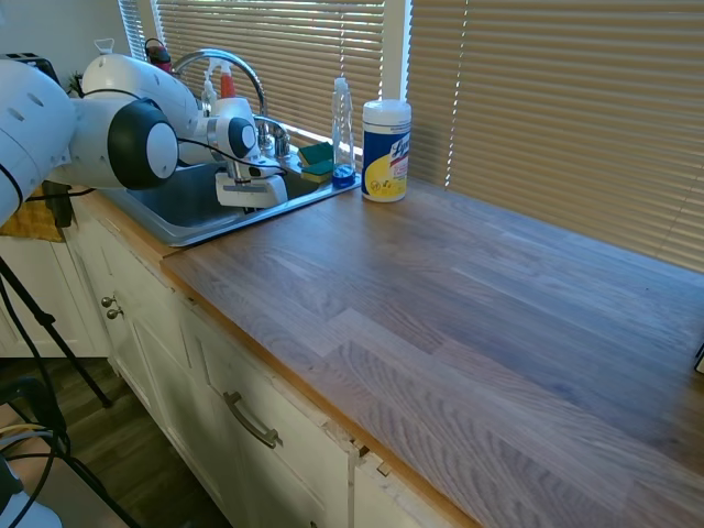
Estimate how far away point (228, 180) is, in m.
1.061
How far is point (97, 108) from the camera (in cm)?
50.7
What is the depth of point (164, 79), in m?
0.624
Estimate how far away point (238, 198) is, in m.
1.069
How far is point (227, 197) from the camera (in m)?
1.087
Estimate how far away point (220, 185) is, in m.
1.081
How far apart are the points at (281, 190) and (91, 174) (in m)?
0.513
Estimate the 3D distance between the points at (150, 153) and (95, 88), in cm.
13.9
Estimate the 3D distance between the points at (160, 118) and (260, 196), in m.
0.497
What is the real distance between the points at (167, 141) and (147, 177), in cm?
5.1
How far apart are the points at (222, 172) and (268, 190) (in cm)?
15.9
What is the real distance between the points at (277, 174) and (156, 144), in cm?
50.8
